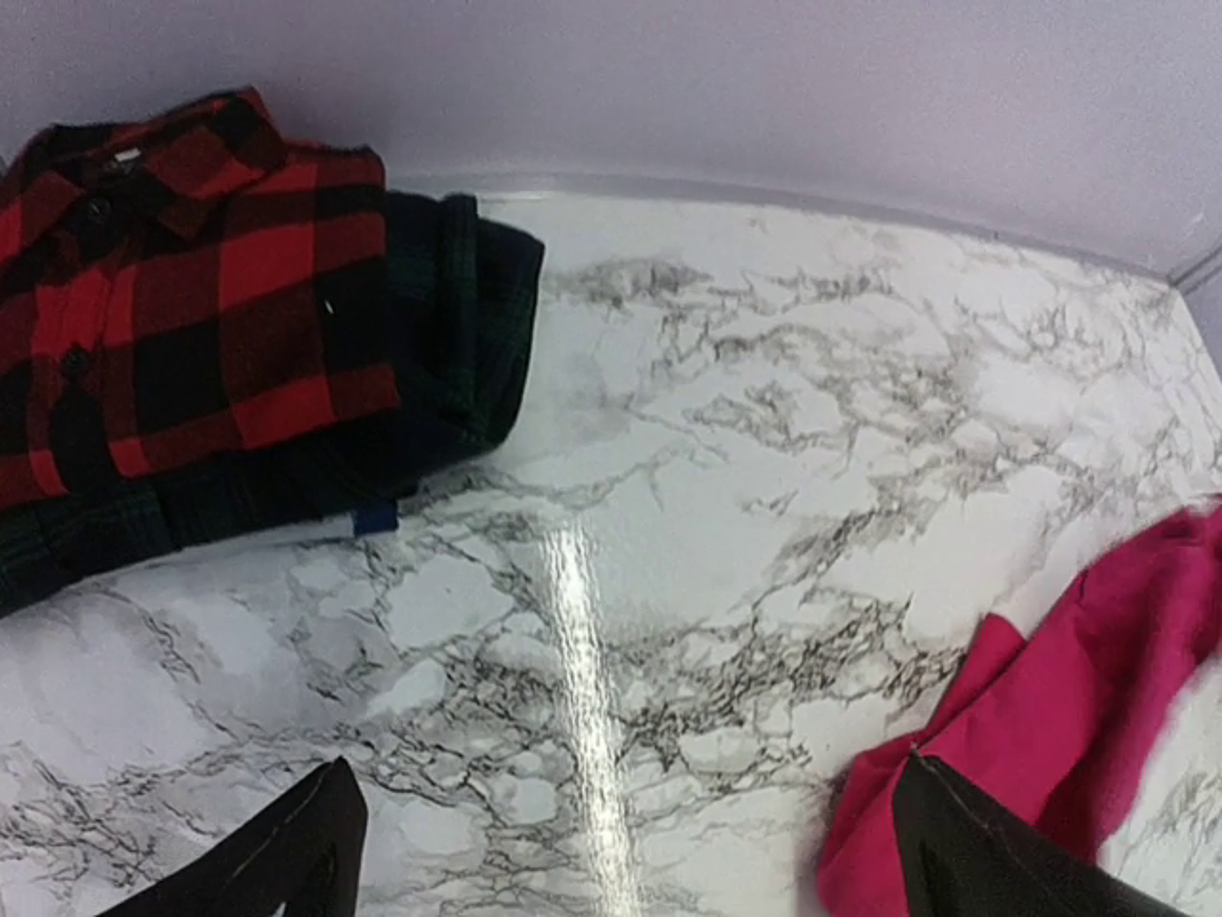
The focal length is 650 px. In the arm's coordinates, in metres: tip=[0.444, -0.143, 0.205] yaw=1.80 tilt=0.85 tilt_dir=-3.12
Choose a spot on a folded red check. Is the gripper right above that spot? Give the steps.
Folded red check: at (193, 287)
Spot straight below the gripper: (533, 757)
Offset right in the picture ≈ -0.145 m
Offset up in the picture ≈ 0.155 m
Picture right, in the arm's axes = (cos(yaw), sin(yaw)) = (cos(1.80), sin(1.80)) = (-0.227, 0.974)
Picture up, in the arm's axes = (-sin(yaw), cos(yaw)) = (-0.974, -0.227)
Move = offset right × picture right + offset up × picture up = -0.145 × (-0.227, 0.974) + 0.155 × (-0.974, -0.227) = (-0.118, -0.176) m
Goal = tip + move = (0.444, -0.143) + (-0.118, -0.176) = (0.326, -0.319) m
Distance to move = √((-0.118)² + (-0.176)²) = 0.212 m
Lined up (within 0.02 m)? 0.212 ≥ 0.02, so no
